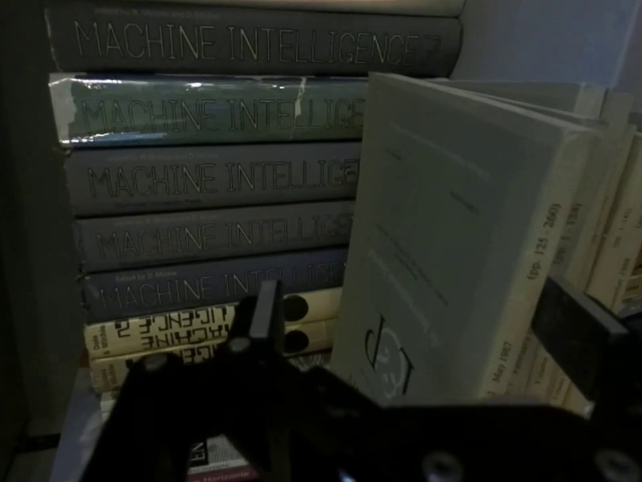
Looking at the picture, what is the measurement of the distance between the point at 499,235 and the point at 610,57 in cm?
11.8

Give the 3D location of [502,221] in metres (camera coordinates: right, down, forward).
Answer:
(0.061, -0.006, 0.155)

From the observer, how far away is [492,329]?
0.528 feet

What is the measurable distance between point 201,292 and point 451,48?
0.809 ft

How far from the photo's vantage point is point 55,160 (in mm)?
419

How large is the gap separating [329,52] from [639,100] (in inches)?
6.84

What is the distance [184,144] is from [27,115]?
20.6cm

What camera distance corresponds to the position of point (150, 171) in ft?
0.952

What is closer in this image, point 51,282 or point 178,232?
point 178,232

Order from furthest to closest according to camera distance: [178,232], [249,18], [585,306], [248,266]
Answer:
1. [248,266]
2. [178,232]
3. [249,18]
4. [585,306]

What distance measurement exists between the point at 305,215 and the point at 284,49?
112 mm

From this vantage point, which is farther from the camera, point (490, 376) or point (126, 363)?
point (126, 363)

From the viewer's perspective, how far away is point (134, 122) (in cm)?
27.7

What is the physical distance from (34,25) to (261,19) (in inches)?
9.03

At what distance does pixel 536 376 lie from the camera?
7.82 inches

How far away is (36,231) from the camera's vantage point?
439 millimetres

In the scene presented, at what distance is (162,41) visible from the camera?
0.267 meters

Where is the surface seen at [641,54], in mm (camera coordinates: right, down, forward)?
(142, -83, 203)

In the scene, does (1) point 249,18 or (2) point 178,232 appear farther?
(2) point 178,232

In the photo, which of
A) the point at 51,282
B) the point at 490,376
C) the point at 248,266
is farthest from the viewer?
the point at 51,282

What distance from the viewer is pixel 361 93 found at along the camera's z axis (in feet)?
1.004

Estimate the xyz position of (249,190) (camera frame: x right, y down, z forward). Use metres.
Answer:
(-0.049, -0.035, 0.314)

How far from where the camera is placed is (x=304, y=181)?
321mm
